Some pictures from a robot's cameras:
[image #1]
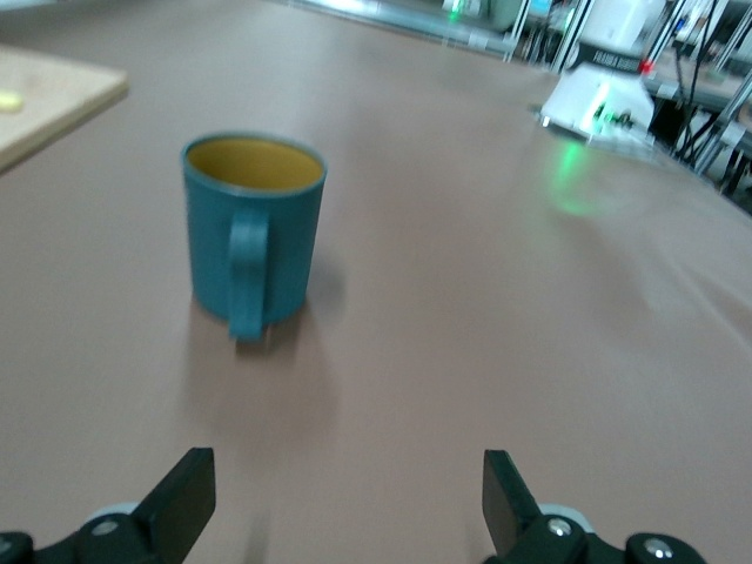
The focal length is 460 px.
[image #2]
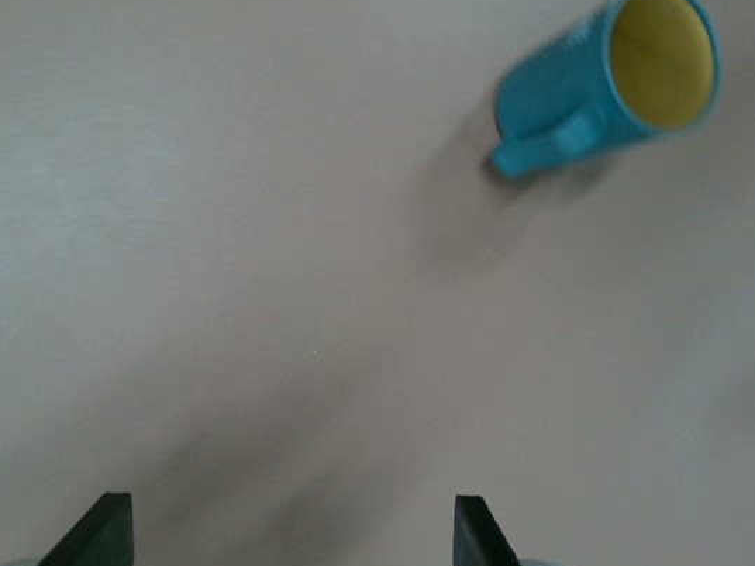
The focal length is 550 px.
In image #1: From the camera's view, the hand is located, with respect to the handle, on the right.
